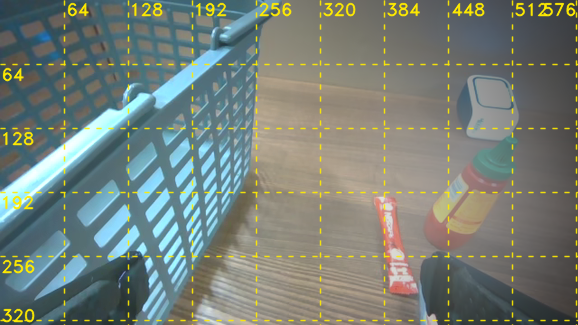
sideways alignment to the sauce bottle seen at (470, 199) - 215 mm right
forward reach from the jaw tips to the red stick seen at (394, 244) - 244 mm
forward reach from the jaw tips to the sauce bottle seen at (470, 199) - 223 mm
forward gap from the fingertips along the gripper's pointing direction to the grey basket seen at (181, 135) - 134 mm
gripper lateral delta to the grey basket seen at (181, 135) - 81 mm left
